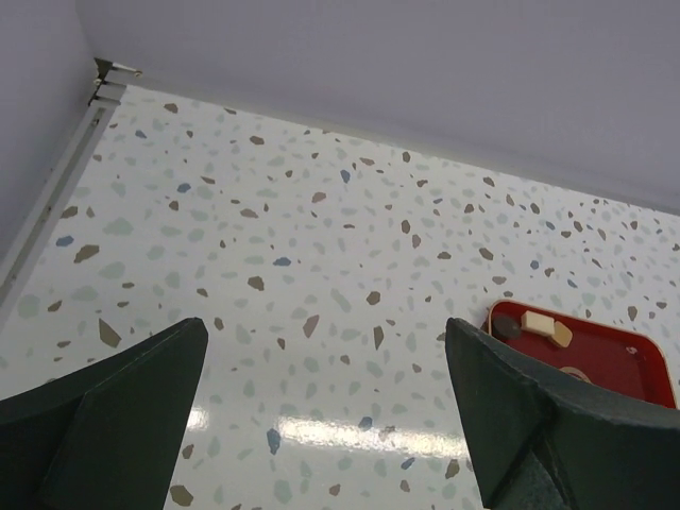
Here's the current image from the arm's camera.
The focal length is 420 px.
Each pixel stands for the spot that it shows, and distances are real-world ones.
**Point (151, 307) to point (220, 417), how far? Answer in a sentence.**
The Euclidean distance from point (151, 307) to point (220, 417) measures 0.127 m.

**Depth of point (187, 468) from the viewer? Answer in a sentence.**
Along the camera's viewing axis, point (187, 468) is 0.350 m out.

**Depth to point (220, 417), please. Answer in a sentence.**
Point (220, 417) is at a depth of 0.375 m.

**If I'm looking through this camera, how far away is point (273, 203)? Answer in a sentence.**
Judging by eye, point (273, 203) is 0.497 m from the camera.

**i need the depth for point (613, 191)
Answer in a sentence.**
In camera coordinates, point (613, 191) has a depth of 0.661 m.

**How far from the camera would you say point (561, 139) is? Answer in a sentence.**
The estimated depth of point (561, 139) from the camera is 0.592 m.

